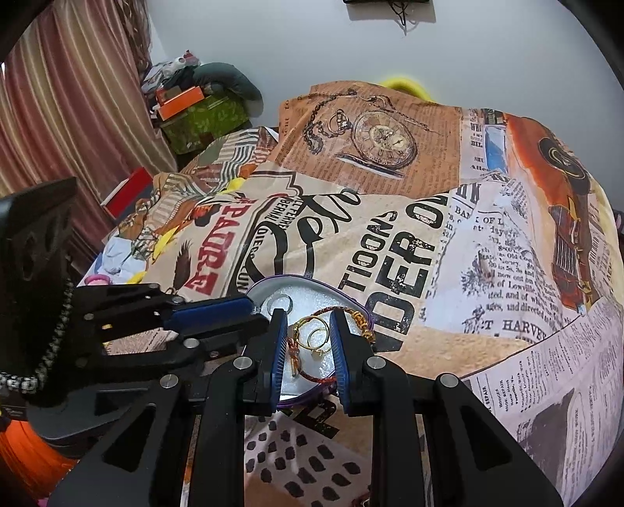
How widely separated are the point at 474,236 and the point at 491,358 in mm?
137

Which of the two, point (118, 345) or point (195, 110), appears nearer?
point (118, 345)

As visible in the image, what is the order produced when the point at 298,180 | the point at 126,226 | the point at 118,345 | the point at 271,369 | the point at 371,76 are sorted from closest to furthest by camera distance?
the point at 271,369
the point at 118,345
the point at 298,180
the point at 126,226
the point at 371,76

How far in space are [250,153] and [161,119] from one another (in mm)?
954

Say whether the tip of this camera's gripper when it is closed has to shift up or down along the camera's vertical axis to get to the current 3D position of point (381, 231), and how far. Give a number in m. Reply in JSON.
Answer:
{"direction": "up", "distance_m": 0.063}

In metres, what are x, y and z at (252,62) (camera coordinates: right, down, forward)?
(-0.327, -1.238, 1.126)

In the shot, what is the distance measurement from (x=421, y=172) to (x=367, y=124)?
0.136 metres

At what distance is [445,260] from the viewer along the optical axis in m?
0.192

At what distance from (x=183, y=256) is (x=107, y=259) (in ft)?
2.045

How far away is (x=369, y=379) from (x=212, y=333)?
8.2 cm

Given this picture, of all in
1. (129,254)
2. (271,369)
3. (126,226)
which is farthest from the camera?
(126,226)

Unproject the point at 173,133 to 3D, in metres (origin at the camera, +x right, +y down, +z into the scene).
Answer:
(-0.870, -0.834, 1.279)

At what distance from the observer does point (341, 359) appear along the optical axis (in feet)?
0.271

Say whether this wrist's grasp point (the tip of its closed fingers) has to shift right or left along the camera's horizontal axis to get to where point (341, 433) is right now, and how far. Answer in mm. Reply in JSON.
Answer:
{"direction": "right", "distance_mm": 21}

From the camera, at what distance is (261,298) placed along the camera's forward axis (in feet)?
0.654

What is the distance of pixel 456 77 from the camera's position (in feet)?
2.357

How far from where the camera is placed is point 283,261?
0.228 meters

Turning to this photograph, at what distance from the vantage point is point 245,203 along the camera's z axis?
29.5 cm

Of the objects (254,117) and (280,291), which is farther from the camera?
(254,117)

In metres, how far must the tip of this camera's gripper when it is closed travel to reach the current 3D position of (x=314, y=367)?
0.042

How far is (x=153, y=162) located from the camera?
1.377m

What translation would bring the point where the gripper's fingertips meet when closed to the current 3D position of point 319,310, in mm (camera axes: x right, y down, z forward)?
(10, 3, 49)

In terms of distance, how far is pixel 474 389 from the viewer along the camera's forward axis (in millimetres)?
104

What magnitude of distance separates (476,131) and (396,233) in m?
0.467

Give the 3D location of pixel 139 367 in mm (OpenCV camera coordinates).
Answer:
(-73, 48, 80)

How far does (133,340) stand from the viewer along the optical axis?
0.214 meters

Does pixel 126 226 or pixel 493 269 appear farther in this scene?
pixel 126 226
